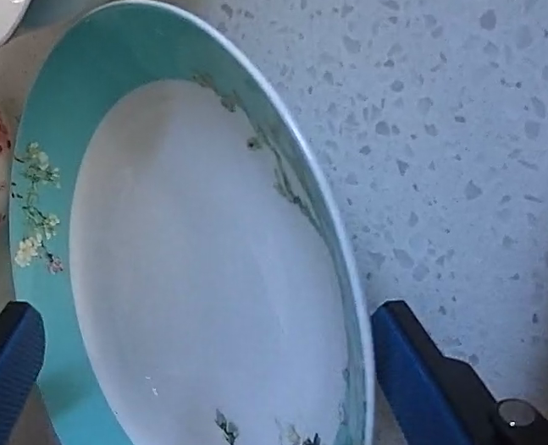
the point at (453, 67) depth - 0.117 m
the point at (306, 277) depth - 0.150 m
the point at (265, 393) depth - 0.167 m
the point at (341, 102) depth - 0.140 m
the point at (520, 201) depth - 0.107 m
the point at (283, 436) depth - 0.159 m
